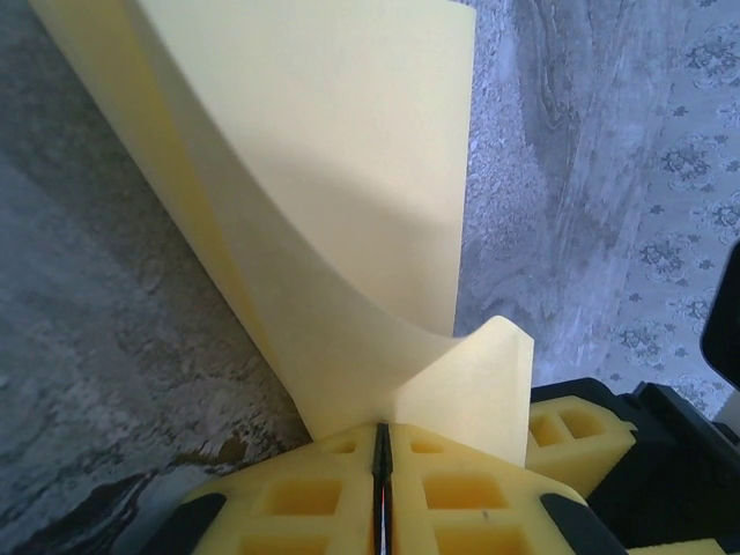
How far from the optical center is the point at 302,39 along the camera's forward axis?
0.063 m

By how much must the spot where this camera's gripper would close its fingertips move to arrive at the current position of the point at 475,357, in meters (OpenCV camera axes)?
(0.021, -0.018, 0.006)

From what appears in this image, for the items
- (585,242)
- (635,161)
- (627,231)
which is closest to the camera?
(585,242)

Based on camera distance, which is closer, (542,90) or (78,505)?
(78,505)

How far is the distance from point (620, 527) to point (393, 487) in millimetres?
112

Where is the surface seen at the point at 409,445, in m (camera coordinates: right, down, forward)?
(0.006, 0.029, 0.079)

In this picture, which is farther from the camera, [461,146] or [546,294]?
[546,294]

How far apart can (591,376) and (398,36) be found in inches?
18.65

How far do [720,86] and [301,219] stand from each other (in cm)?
63.0

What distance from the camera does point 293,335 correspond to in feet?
0.236

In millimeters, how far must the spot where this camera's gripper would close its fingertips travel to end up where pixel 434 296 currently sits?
39

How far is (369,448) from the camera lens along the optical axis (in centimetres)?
7.7

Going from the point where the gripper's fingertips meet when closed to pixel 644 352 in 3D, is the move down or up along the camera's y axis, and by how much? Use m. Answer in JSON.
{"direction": "down", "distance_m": 0.063}

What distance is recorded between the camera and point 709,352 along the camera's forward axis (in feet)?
0.415

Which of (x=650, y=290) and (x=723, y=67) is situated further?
(x=650, y=290)

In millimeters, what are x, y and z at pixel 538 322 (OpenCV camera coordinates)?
(79, 21, 221)

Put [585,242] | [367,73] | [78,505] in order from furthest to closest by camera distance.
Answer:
1. [585,242]
2. [367,73]
3. [78,505]

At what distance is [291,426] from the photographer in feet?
0.266

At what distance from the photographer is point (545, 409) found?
0.136 meters

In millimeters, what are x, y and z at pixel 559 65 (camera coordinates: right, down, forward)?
(65, -75, 159)

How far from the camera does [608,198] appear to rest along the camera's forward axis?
0.308 m

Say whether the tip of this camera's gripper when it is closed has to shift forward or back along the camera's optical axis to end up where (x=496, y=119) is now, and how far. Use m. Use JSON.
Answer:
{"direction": "forward", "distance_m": 0.032}

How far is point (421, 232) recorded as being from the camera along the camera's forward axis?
0.329 feet

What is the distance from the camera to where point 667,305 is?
0.573 m

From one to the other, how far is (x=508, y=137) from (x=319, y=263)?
3.45 inches

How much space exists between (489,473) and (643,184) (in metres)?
0.505
